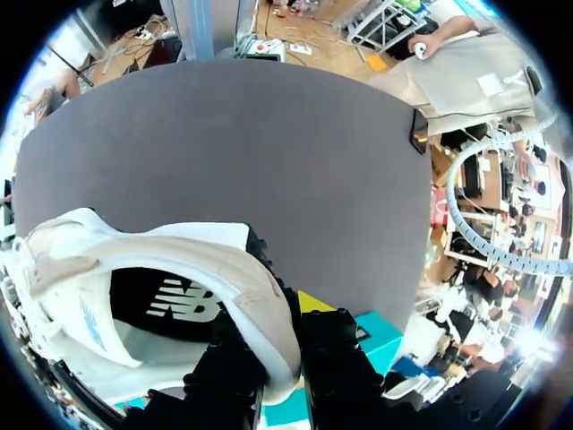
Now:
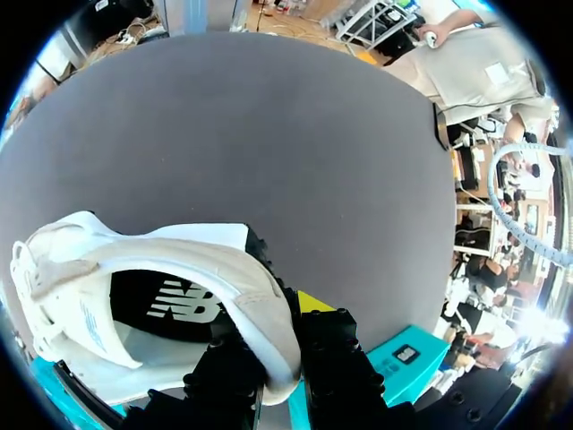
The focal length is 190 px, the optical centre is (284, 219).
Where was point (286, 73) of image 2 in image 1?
[264, 93]
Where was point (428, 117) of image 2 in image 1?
[406, 125]
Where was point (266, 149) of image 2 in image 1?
[241, 152]
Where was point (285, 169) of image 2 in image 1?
[252, 166]
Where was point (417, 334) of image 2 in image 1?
[374, 322]
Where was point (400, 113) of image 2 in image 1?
[370, 120]
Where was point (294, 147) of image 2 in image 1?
[261, 151]
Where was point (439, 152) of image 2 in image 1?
[415, 158]
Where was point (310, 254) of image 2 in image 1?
[266, 227]
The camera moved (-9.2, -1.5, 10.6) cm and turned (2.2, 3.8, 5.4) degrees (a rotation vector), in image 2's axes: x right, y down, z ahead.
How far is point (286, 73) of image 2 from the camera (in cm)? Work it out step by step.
In image 1: (264, 93)
Lens distortion: too large to triangulate
Depth ≈ 22.9 cm
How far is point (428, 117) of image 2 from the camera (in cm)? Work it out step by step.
In image 1: (406, 125)
Lens distortion: too large to triangulate
Depth ≈ 35.8 cm
